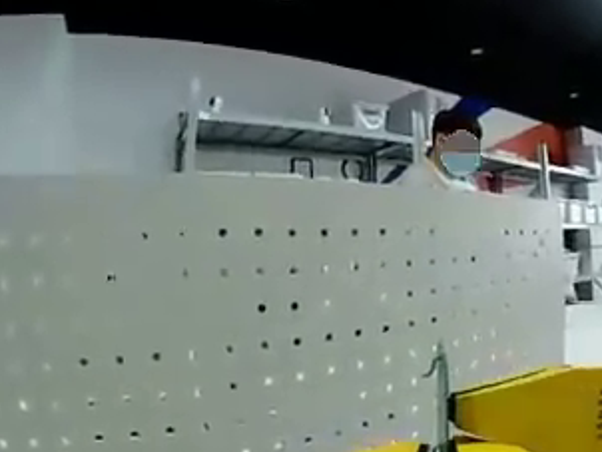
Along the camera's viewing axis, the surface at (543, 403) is 0.085 m out.
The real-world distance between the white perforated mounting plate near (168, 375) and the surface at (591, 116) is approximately 5.338 m.
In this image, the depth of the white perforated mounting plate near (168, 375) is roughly 0.259 m.
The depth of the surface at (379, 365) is 0.323 m.
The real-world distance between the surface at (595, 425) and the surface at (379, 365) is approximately 0.254 m.
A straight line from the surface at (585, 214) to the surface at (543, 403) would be 4.501 m long.
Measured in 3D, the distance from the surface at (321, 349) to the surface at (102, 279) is 0.164 m.
